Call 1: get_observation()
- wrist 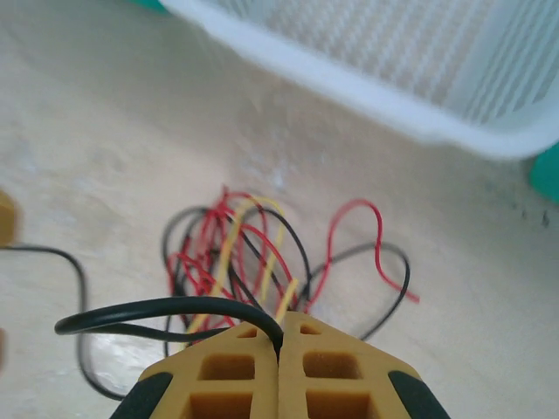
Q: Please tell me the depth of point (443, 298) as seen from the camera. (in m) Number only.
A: 0.267
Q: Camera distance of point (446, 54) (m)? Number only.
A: 0.292
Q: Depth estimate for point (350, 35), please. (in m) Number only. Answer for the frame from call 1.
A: 0.300
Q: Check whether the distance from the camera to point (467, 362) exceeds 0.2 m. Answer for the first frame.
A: yes
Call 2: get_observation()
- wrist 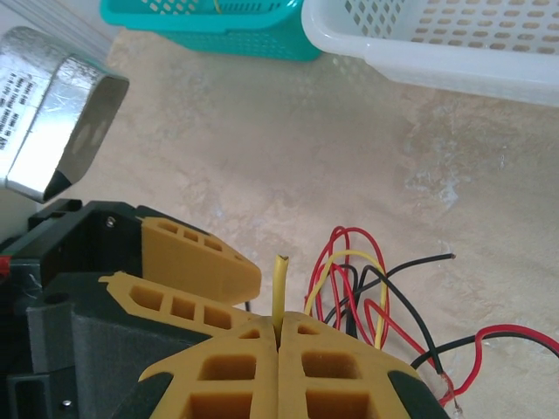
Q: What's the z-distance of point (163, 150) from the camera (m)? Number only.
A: 0.431
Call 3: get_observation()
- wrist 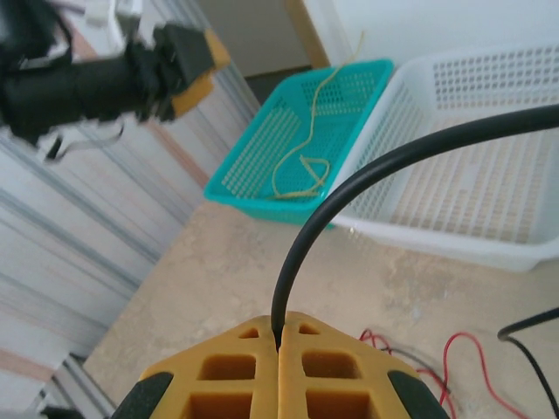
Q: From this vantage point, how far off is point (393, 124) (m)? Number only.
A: 0.547
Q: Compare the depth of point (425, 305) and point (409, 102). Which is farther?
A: point (409, 102)
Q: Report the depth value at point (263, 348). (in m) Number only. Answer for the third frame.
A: 0.073
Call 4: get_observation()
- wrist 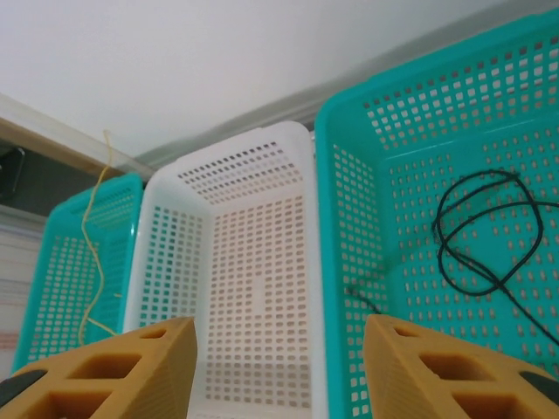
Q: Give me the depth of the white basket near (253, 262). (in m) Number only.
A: 0.472
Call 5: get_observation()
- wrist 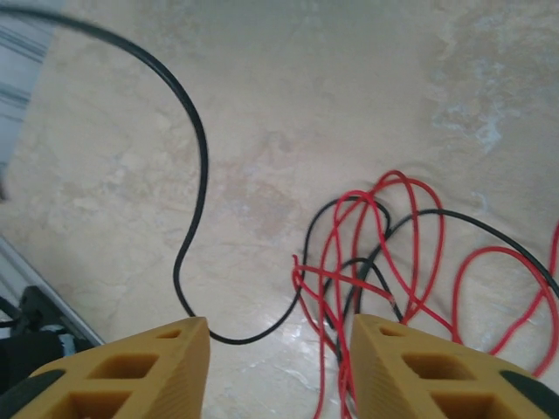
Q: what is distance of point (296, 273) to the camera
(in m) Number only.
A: 0.256
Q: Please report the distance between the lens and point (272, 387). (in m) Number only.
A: 0.259
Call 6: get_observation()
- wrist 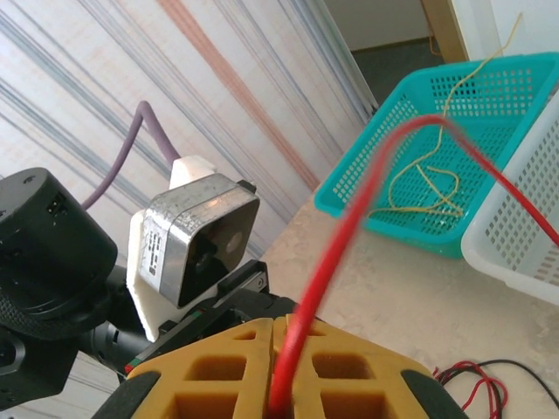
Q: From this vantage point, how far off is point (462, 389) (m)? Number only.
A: 0.390
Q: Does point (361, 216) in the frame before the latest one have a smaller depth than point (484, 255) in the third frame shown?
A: yes
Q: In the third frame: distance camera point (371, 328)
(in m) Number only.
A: 0.431
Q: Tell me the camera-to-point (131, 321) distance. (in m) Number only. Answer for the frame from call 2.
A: 0.091
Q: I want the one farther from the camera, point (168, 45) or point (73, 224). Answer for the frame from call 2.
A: point (168, 45)
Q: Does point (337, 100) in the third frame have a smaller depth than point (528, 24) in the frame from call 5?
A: no
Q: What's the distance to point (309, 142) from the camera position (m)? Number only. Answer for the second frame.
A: 0.337
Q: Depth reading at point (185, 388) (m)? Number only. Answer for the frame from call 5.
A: 0.076
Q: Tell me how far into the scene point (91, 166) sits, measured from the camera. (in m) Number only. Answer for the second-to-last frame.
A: 0.391
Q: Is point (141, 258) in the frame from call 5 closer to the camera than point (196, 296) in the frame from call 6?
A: no
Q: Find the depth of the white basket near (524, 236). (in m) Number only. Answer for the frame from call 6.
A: 0.420
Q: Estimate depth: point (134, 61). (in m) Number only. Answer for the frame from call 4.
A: 0.439
